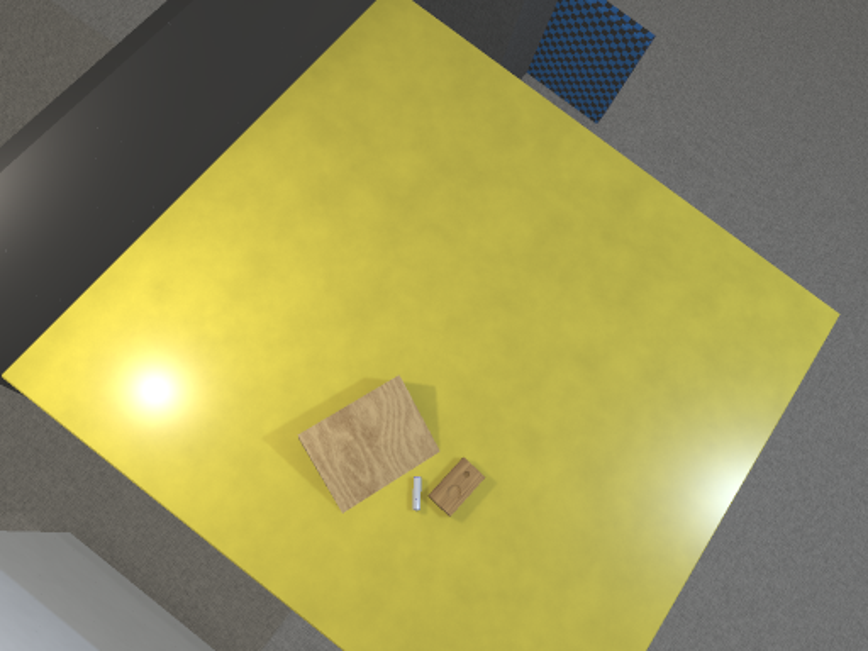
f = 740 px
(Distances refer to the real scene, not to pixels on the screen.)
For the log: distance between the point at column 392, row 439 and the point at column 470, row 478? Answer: 120 mm
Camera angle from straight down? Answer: 18 degrees
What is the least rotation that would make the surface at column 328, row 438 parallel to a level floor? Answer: 20 degrees
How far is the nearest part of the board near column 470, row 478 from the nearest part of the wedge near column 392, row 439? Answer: 29 mm
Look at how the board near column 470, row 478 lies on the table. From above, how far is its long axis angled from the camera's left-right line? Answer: 47 degrees
